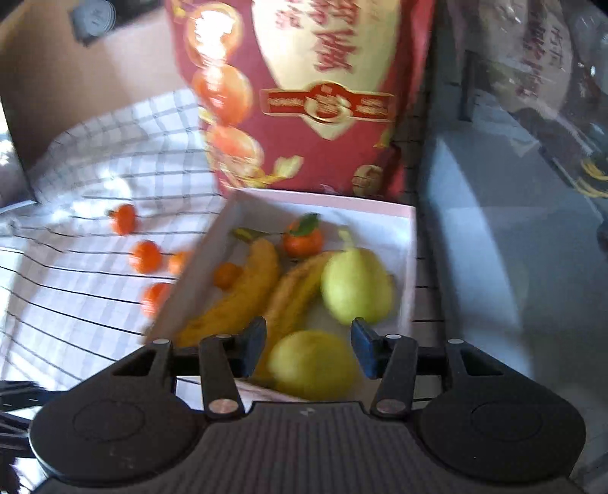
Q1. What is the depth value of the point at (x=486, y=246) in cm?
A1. 15.7 centimetres.

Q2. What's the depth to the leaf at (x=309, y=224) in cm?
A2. 28.2 centimetres.

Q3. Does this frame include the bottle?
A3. No.

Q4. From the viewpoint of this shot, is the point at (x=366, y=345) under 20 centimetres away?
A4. Yes.

